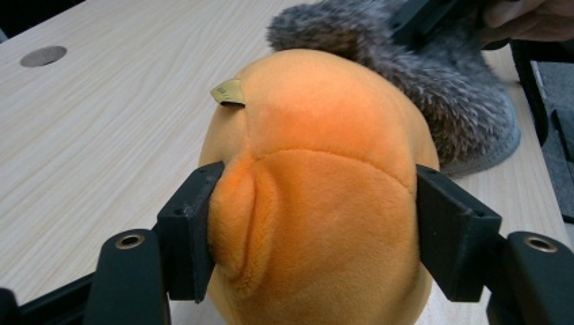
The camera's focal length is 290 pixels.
How much distance separates the camera from the round orange plush toy at column 325, row 190? Use inches. No need to be exact. Answer in JSON.
=> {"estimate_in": 3}
please estimate depth for the spot at column 341, row 310
Use inches. No need to be exact. Answer in JSON.
=> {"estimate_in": 3}
How far is the spot at column 520, row 64 located from the round orange plush toy at column 325, row 190? Use inches. No need to be exact. Answer in JSON.
=> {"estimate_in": 13}
How much distance separates the camera from the spot at column 520, row 64? Use inches. No need to be exact. Answer in JSON.
=> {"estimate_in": 11}
Camera-to-spot at column 372, row 109 range? Use inches. No need to be exact. Answer in JSON.
=> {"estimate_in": 3}
Range to the spot at column 61, row 81? Use inches. No need to be exact. Answer in JSON.
=> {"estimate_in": 12}
The spot at column 199, row 230 or the spot at column 176, row 100, farther from camera? Answer in JSON.
=> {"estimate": "spot at column 176, row 100"}
